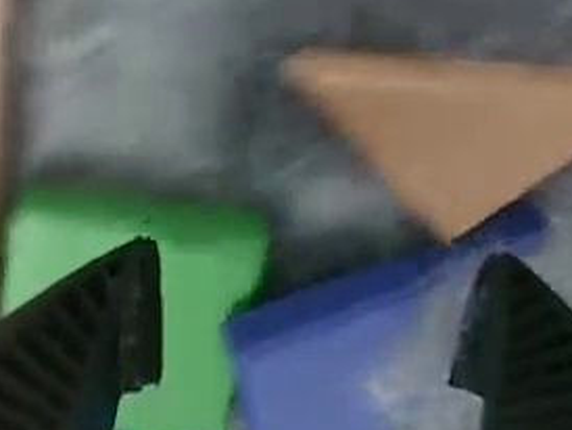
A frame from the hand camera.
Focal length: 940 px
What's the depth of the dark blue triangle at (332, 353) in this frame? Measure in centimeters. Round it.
The depth of the dark blue triangle at (332, 353) is 14 centimeters.
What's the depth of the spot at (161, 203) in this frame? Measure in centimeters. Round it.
The depth of the spot at (161, 203) is 14 centimeters.
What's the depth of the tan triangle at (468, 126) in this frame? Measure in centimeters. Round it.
The depth of the tan triangle at (468, 126) is 13 centimeters.
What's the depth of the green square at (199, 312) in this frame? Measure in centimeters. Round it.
The depth of the green square at (199, 312) is 14 centimeters.
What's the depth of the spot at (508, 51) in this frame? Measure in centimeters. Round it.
The depth of the spot at (508, 51) is 13 centimeters.
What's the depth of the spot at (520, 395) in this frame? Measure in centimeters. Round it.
The depth of the spot at (520, 395) is 10 centimeters.
